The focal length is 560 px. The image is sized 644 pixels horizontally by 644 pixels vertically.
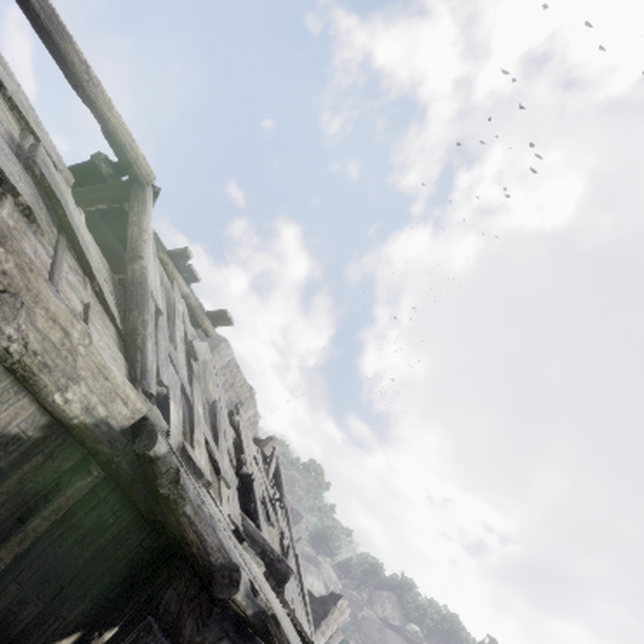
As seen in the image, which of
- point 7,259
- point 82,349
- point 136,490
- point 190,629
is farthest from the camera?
point 136,490

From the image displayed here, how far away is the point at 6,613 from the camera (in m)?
6.00

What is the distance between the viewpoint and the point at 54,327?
5.27 m

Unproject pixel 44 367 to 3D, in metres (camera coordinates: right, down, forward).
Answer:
(-2.79, 0.45, 5.20)

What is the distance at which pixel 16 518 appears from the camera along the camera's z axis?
5701 millimetres

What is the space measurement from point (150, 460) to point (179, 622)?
1.74m

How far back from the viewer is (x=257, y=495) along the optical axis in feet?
38.0

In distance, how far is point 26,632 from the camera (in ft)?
20.8

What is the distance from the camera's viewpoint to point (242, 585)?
5.01 m

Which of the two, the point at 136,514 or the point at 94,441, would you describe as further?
the point at 136,514

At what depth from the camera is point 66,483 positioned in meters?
5.98

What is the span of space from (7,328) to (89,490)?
8.17 feet

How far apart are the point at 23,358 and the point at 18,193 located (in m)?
1.58

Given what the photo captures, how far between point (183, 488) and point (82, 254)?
2.92 meters

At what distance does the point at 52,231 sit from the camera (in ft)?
19.0

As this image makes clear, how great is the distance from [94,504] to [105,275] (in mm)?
2931

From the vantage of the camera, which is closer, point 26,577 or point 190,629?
point 190,629

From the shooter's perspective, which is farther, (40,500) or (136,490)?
(136,490)

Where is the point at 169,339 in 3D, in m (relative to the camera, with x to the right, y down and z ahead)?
(-2.48, 0.28, 8.56)

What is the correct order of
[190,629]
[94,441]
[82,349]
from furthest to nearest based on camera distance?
[94,441] → [82,349] → [190,629]

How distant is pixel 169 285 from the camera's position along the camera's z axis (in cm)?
992

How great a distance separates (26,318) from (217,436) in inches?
195

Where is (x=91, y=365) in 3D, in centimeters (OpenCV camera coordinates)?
(-254, 47, 574)
